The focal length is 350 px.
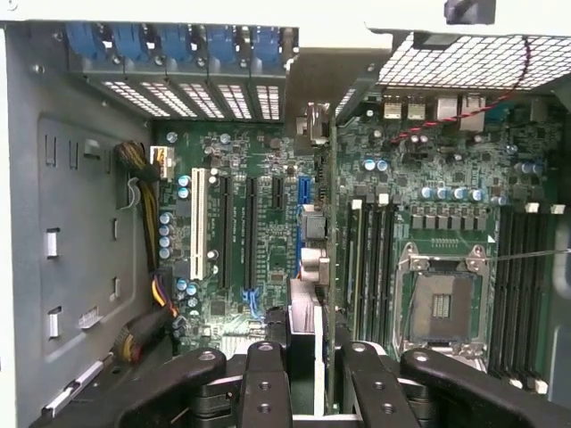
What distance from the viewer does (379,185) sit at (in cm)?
28.0

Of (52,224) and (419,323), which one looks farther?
(419,323)

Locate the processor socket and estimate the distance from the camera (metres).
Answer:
(442, 303), 0.286 metres

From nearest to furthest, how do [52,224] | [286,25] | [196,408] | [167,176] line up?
[196,408], [286,25], [52,224], [167,176]

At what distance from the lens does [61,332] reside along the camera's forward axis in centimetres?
16.9

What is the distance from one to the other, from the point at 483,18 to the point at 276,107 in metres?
0.13

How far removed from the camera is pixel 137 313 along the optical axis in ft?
0.85

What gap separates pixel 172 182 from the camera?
27.8cm

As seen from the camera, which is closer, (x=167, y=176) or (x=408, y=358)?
(x=408, y=358)

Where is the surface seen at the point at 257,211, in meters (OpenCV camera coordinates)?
(-0.021, -0.005, 0.276)

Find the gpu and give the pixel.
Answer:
(333, 205)

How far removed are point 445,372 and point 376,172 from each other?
0.20 meters

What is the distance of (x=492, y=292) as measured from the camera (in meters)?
0.29

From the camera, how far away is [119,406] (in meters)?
0.08

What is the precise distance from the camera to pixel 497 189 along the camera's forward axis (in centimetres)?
28.0

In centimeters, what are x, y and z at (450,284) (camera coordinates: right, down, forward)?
(13.4, 5.4, 28.3)

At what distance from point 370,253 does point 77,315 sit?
8.08 inches

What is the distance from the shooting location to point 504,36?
13.0cm

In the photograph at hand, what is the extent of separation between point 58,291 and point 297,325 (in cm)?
12.3
